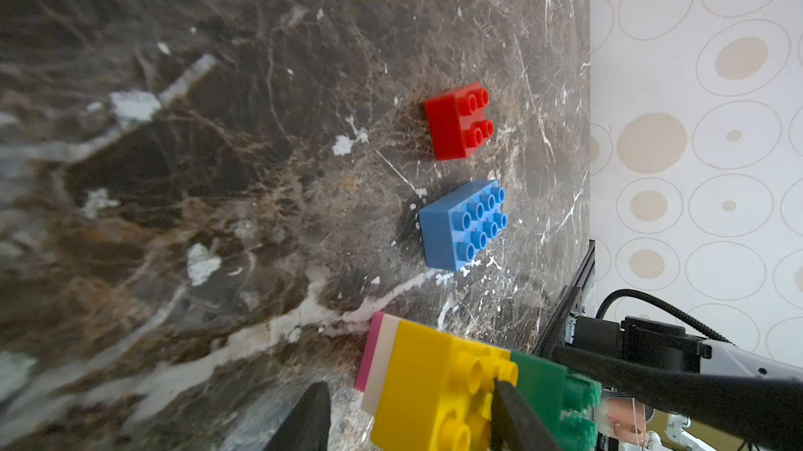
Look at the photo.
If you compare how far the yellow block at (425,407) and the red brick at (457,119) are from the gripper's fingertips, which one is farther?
The red brick.

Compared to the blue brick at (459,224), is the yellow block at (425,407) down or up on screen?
Down.

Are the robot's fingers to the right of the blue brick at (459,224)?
No.

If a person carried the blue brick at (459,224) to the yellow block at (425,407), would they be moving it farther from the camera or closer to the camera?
Closer.

